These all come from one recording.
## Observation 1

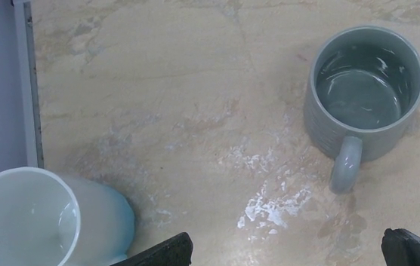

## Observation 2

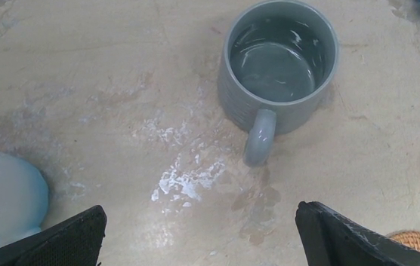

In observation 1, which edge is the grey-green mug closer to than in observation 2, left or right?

Right

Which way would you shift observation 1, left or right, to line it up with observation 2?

Left

